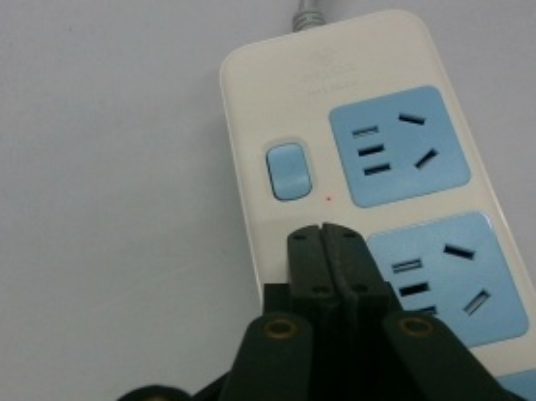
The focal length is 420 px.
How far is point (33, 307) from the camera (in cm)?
15.0
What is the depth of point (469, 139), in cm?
12.0
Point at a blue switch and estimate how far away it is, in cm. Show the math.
Position in the image: (288, 170)
Edge pixels: (271, 175), (307, 168)
Apparent span = sqrt((307 - 271)^2 + (175 - 168)^2) = 37 px
Real span: about 1.1 cm
Depth = focal length * real span / apparent span = 420 * 1.1 / 37 = 12.5 cm
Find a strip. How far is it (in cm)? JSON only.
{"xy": [378, 149], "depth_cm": 12.2}
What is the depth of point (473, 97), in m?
0.157
